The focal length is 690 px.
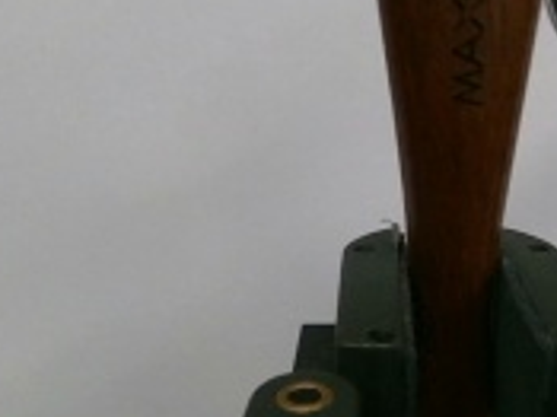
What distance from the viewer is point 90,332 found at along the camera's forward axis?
218 mm

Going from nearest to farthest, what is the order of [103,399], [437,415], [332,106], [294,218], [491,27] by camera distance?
1. [491,27]
2. [437,415]
3. [103,399]
4. [294,218]
5. [332,106]

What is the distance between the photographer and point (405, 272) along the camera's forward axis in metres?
0.093

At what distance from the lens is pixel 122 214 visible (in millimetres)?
242

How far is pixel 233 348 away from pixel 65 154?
10.1 cm

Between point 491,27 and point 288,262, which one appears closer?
point 491,27

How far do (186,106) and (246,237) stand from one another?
0.211 feet

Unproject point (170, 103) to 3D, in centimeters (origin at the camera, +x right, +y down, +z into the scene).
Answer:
(-3.9, -3.9, 27.0)

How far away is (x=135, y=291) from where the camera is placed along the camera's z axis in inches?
8.84

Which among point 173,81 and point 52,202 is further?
point 173,81

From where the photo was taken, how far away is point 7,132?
10.60 inches

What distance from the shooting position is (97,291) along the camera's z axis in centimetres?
22.6

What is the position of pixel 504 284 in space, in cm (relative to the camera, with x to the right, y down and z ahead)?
(2.9, 1.0, 8.7)

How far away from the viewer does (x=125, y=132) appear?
26.4cm

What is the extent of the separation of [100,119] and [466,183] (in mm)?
208

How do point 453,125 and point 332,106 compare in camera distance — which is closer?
point 453,125

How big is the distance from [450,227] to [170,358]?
0.466 ft

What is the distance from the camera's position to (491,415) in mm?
93

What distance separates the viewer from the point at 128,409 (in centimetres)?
20.2

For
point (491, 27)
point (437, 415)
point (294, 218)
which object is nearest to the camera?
point (491, 27)

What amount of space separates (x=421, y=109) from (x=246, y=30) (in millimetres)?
222

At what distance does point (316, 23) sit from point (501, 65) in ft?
0.728

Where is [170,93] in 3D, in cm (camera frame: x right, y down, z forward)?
(-4.0, -4.3, 27.3)
